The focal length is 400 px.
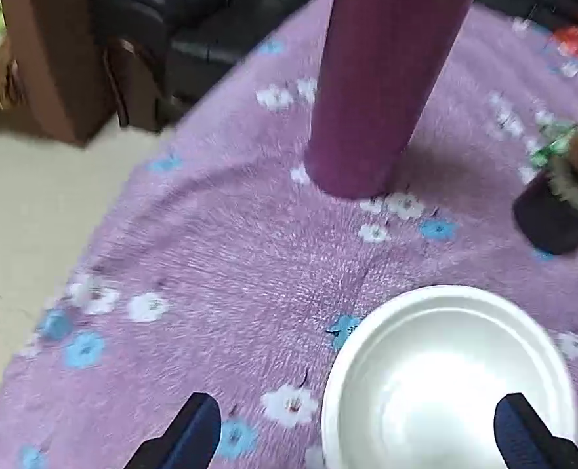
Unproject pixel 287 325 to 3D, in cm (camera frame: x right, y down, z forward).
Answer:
(-0.1, 4.9, 21.4)

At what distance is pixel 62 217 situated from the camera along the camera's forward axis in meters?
1.144

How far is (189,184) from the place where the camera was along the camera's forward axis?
24.7 cm

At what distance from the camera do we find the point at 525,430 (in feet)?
0.249

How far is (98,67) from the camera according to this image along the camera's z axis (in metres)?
1.107

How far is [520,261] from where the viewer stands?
245 mm

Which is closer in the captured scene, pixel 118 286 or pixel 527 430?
pixel 527 430

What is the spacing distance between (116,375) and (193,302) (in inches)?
2.29

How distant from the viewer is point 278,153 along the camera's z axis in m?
0.275

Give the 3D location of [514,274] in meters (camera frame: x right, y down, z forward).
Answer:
(0.150, 0.024, 0.239)

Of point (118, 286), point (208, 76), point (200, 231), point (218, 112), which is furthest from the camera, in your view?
point (208, 76)

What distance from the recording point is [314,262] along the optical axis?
235mm

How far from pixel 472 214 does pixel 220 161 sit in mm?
177

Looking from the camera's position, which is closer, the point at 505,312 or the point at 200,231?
the point at 505,312

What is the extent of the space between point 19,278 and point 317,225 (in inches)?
46.37

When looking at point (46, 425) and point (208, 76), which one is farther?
point (208, 76)

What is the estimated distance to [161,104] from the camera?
116.7 cm

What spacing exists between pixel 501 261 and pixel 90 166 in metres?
1.311

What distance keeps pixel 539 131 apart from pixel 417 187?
0.161m

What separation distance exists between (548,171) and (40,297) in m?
1.225

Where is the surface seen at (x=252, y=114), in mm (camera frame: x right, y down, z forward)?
(-29, -89, 290)

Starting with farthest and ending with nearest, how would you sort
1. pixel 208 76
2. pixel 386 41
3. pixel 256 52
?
pixel 208 76, pixel 256 52, pixel 386 41

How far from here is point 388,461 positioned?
0.559ft
